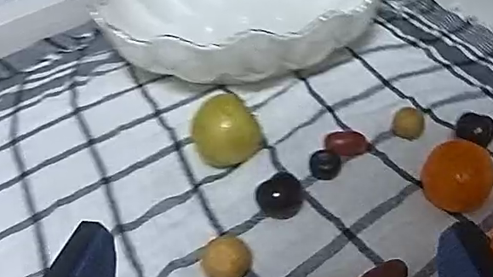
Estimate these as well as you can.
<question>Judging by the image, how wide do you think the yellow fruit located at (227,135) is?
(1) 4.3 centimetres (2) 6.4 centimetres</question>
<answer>1</answer>
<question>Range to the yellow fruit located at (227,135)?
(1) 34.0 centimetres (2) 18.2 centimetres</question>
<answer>1</answer>
